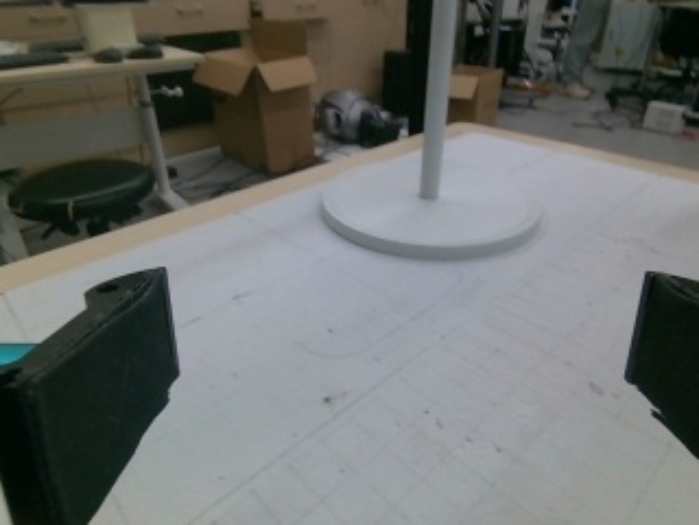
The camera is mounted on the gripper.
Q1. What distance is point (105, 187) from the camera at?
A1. 1097 mm

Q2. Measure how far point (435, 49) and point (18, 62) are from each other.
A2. 1446 mm

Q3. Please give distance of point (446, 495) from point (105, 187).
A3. 1116 mm

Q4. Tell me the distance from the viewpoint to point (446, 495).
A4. 203 mm

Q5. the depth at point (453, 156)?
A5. 599 mm

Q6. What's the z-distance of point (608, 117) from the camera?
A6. 3265 mm

